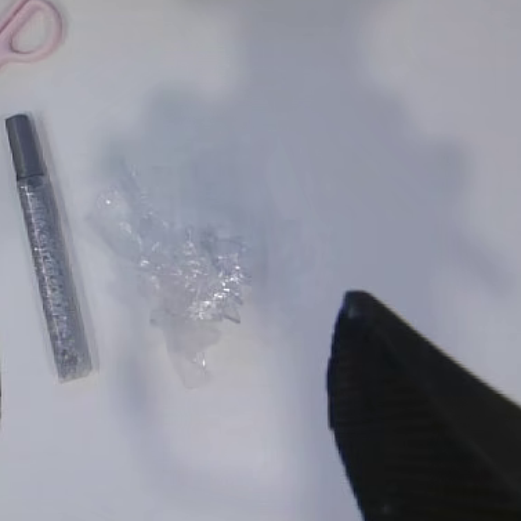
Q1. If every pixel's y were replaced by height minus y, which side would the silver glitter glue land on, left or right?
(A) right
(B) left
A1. B

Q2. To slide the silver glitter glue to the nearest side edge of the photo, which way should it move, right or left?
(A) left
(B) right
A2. A

